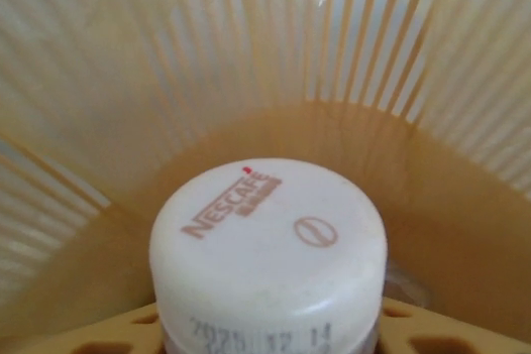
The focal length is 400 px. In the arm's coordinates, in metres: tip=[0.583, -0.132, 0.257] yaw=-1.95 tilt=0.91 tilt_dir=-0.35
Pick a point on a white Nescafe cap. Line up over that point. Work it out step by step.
White Nescafe cap: pixel (268, 256)
Where the gripper would land: (268, 312)
Error right in the image ≈ 0.002 m
Error up in the image ≈ 0.003 m
Image right, in the arm's axes = (cos(yaw), sin(yaw)) = (cos(-1.95), sin(-1.95)) = (-0.370, -0.929)
Image up, in the arm's axes = (-sin(yaw), cos(yaw)) = (0.929, -0.370)
Move = error right × image right + error up × image up = 0.002 × (-0.370, -0.929) + 0.003 × (0.929, -0.370) = (0.002, -0.003) m
New position = tip + move = (0.583, -0.132) + (0.002, -0.003) = (0.585, -0.135) m
Length of the move = √(0.002² + (-0.003)²) = 0.004 m
Already lined up (within 0.02 m)? 0.004 < 0.02, so yes
